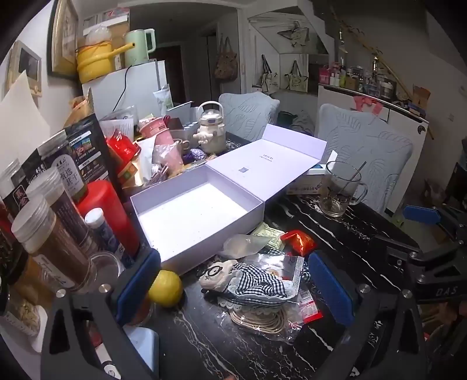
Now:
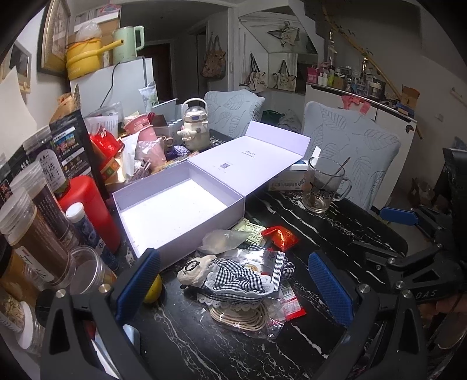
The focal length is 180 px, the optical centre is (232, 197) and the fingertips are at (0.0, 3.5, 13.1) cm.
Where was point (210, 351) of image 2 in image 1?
[229, 353]
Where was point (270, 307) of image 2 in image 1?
[289, 311]
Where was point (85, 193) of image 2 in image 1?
[104, 198]
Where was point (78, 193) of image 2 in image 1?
[97, 199]
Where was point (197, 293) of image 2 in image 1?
[218, 297]
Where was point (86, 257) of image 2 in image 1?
[105, 262]
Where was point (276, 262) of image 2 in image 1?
[296, 267]
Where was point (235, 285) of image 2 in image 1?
[258, 289]
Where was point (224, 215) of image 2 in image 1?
[244, 220]
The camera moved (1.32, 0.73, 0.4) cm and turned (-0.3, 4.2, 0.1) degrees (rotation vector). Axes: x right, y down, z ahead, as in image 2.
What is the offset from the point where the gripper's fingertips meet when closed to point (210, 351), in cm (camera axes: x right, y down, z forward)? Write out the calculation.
In image 1: (229, 353)
Lens distortion: too large to triangulate
Depth by eye ≈ 17.7 cm
Right of the camera ≈ -3.1 cm
Down from the camera ≈ 21.0 cm
From the fingertips = (right, down, depth) - fingertips = (-3.1, 21.0, 17.7) - (0.0, 3.5, 13.1) = (-3.1, 17.5, 4.6) cm
If I closed now, would that point be between the fingertips? no
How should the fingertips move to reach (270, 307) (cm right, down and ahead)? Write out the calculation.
In image 1: (289, 311)
Lens distortion: too large to triangulate
Depth by eye ≈ 22.2 cm
Right of the camera ≈ 5.5 cm
Down from the camera ≈ 16.0 cm
From the fingertips = (right, down, depth) - fingertips = (5.5, 16.0, 22.2) - (0.0, 3.5, 13.1) = (5.5, 12.5, 9.1) cm
If I closed now, would that point be between the fingertips? no
